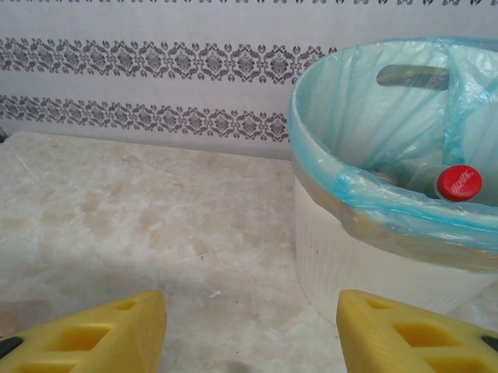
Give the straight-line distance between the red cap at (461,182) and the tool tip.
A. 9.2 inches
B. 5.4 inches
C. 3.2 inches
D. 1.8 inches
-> A. 9.2 inches
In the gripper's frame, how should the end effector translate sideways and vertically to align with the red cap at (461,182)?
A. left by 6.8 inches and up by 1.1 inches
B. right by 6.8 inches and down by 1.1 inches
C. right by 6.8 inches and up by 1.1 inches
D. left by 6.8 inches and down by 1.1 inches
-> B. right by 6.8 inches and down by 1.1 inches
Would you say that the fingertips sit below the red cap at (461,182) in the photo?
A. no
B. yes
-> B. yes
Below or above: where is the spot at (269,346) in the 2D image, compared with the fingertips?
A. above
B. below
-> B. below
